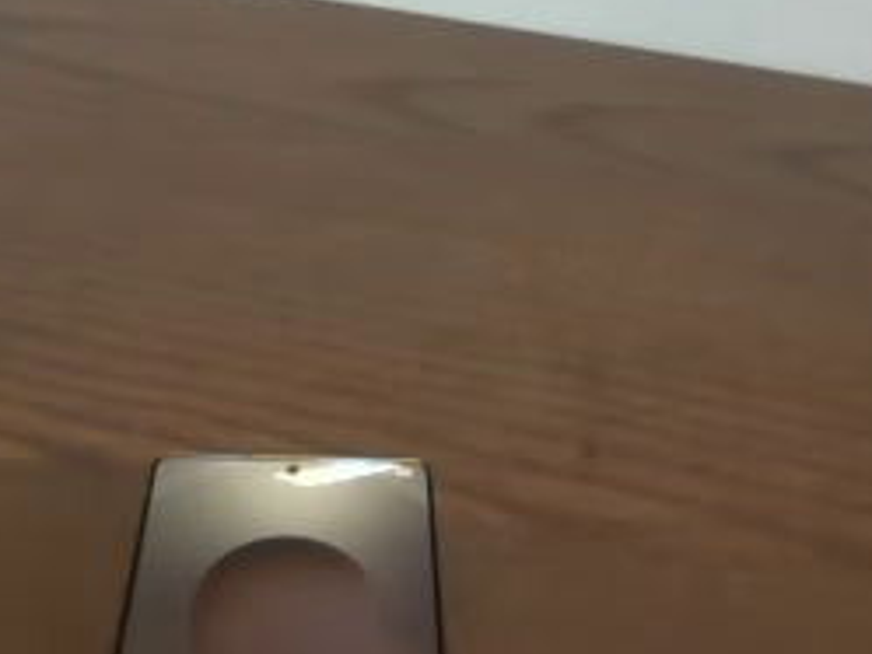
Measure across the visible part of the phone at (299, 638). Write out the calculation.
Actual span ≈ 7.6 cm
Opposite edges: (120, 638), (439, 638)
Apparent span = 439 − 120 = 319 px
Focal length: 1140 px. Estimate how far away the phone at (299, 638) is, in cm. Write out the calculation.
Distance from the camera = focal length × actual span / apparent span = 1140 × 7.6 / 319 = 27.2 cm
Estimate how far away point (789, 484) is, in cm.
35.0
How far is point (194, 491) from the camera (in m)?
0.297
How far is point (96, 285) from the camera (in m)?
0.375
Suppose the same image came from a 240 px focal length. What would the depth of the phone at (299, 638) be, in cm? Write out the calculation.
Distance from the camera = focal length × actual span / apparent span = 240 × 7.6 / 319 = 5.7 cm
